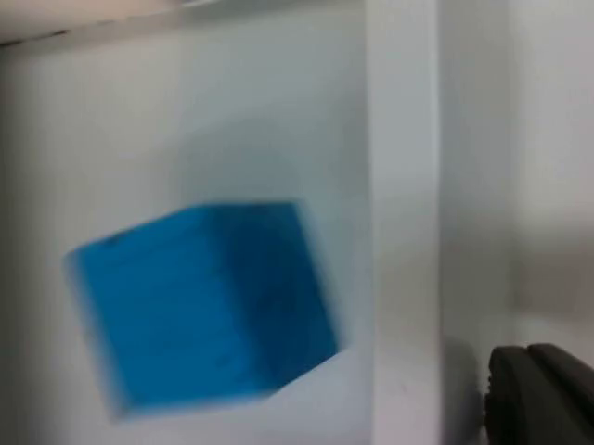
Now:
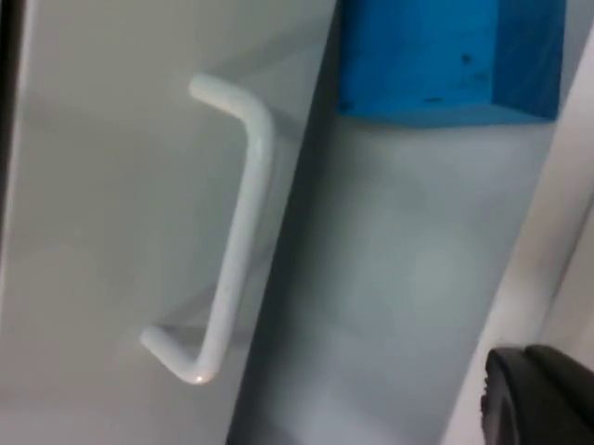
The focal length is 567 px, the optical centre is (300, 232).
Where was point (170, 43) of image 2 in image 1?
out of view
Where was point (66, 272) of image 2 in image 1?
out of view
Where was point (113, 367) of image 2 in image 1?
out of view
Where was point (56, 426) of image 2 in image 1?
out of view
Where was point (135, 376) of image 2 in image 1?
out of view
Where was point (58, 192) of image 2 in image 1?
out of view
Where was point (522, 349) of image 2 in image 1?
on the gripper
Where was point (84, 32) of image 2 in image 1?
out of view
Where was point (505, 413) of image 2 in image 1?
on the gripper
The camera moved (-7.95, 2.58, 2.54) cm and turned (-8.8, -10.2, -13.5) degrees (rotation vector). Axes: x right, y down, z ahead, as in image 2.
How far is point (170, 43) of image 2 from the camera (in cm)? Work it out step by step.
Match in image 1: out of view, so can't triangulate
Depth by eye: about 12.8 cm
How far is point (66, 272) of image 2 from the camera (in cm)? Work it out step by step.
Match in image 1: out of view, so can't triangulate
Depth by eye: about 13.2 cm
